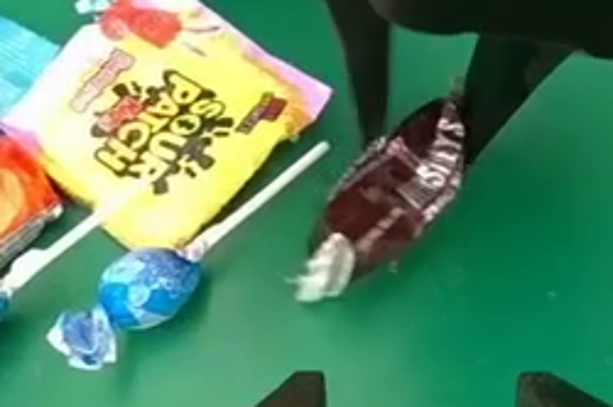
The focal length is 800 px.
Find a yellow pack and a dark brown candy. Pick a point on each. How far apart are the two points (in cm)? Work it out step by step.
Yellow pack: pixel (163, 106), depth ≈ 23.6 cm
Dark brown candy: pixel (398, 190), depth ≈ 19.8 cm
Difference across the image ≈ 7.2 cm
Depth difference = 23.6 - 19.8 = 3.8 cm
Distance = √(difference across the image² + depth difference²) = √(7.2² + 3.8²) = 8.1 cm
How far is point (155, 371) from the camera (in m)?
0.204
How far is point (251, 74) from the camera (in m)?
0.241
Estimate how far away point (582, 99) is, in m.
0.236
